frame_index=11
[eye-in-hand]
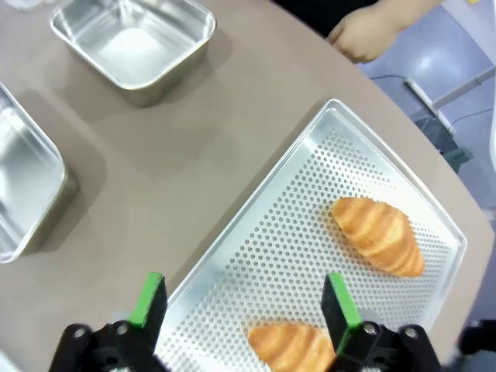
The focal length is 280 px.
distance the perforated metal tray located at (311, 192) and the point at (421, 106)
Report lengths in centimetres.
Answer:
164.0 centimeters.
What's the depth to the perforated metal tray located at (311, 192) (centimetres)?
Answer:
30.4 centimeters.
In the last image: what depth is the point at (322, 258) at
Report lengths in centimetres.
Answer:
29.6 centimeters.
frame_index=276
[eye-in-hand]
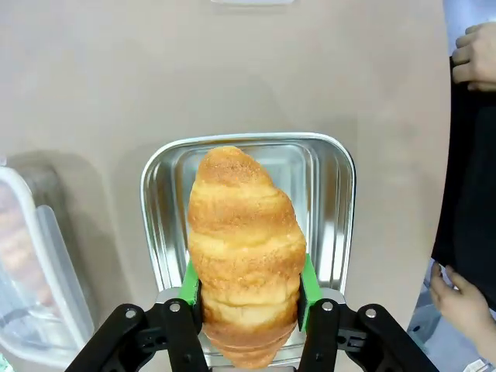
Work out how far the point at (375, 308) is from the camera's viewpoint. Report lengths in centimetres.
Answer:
9.5 centimeters.
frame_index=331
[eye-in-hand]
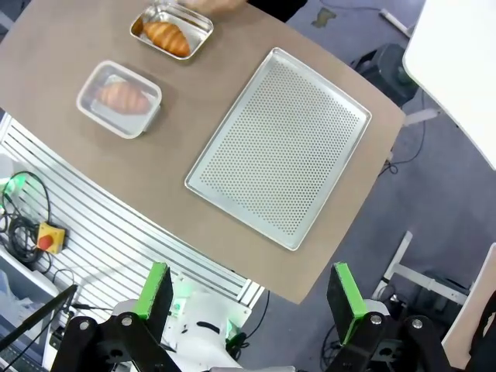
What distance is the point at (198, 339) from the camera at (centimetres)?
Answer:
54.2 centimeters.
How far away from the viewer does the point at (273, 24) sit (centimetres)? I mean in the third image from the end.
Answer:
33.2 centimeters.
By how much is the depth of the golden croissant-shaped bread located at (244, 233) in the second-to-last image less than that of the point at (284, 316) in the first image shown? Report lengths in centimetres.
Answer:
17.0 centimeters.
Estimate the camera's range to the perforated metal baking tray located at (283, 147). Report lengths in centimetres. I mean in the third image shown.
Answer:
65.0 centimeters.
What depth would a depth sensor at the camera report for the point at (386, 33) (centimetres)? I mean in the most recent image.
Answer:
160.8 centimeters.
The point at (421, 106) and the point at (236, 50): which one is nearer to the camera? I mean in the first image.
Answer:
The point at (236, 50).
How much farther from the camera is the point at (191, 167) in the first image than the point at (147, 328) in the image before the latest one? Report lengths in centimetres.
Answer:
19.4 centimeters.
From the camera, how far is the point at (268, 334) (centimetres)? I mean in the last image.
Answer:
161.3 centimeters.
